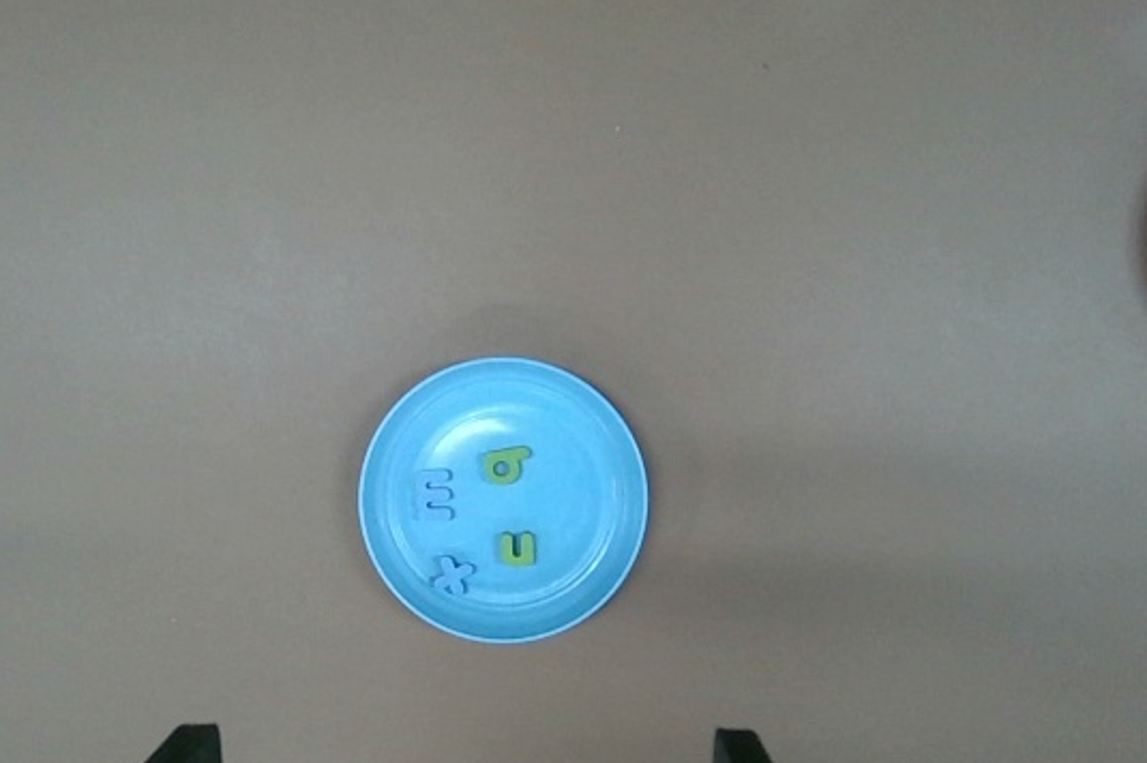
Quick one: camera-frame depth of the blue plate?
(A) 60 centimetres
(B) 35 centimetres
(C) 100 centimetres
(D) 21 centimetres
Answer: A
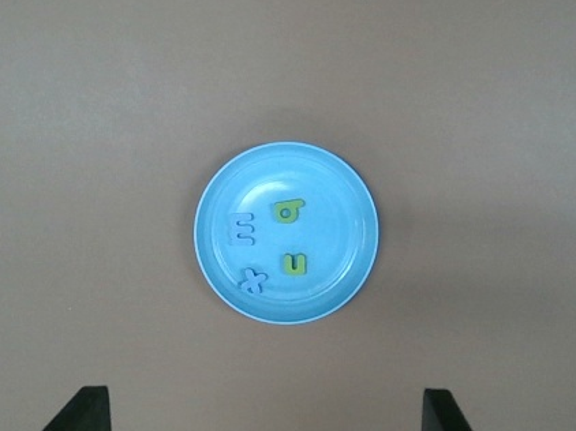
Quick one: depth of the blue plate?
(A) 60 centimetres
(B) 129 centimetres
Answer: A
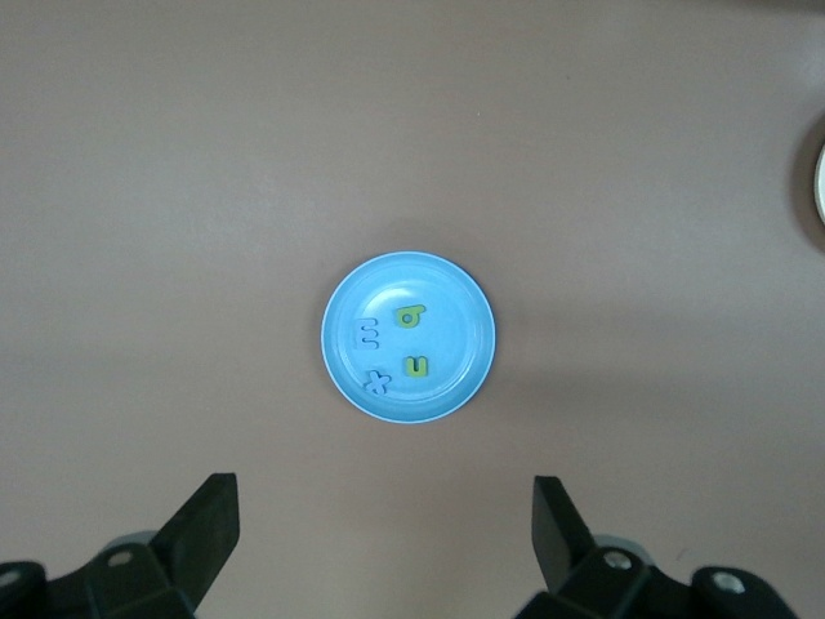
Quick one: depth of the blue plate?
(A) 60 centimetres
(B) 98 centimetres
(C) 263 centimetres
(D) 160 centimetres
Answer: A
